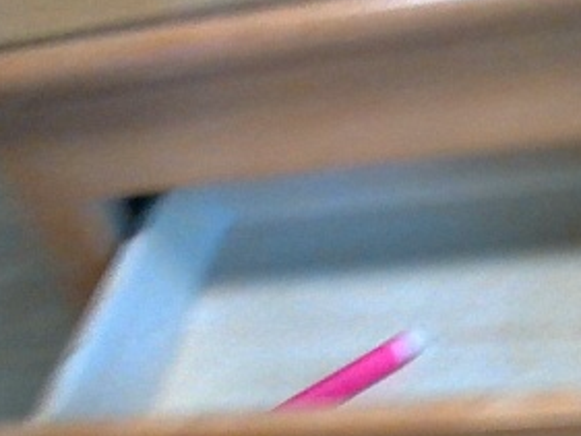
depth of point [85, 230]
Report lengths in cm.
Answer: 48.2cm, roughly.
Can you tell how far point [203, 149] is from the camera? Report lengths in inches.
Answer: 17.0in from the camera.
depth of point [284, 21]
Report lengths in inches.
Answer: It's roughly 14.7in from the lens.
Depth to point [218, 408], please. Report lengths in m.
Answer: The camera is 0.467m from point [218, 408].
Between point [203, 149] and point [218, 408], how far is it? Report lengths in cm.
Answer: About 14.7cm.
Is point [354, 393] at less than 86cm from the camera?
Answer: Yes
